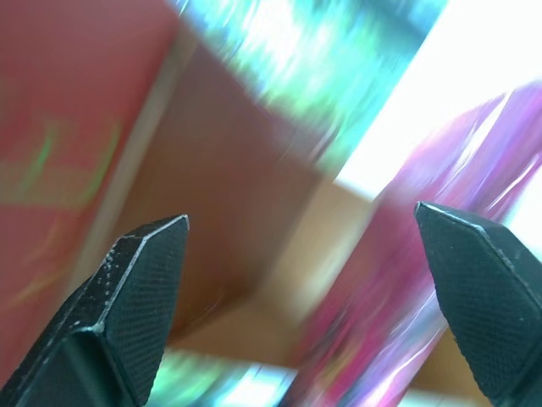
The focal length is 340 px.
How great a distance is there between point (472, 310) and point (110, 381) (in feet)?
0.268

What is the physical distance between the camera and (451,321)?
0.089 metres

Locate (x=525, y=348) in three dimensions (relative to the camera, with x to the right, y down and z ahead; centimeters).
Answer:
(4.9, 2.8, 6.4)

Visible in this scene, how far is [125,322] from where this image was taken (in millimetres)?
66

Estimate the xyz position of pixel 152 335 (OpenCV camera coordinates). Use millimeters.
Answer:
(-28, 31, 78)

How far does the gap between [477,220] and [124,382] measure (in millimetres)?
87

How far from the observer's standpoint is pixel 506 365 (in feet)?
0.223

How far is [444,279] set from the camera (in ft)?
0.304

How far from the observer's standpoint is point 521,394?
0.067 metres

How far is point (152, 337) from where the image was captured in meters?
0.078

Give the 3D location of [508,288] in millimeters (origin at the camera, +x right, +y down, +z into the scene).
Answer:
(48, 17, 66)

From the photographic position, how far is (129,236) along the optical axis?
80 millimetres

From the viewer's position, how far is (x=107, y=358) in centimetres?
6.2

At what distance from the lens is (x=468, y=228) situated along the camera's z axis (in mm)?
79

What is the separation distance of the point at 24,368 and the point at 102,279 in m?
0.019

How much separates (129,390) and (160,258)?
0.029 meters
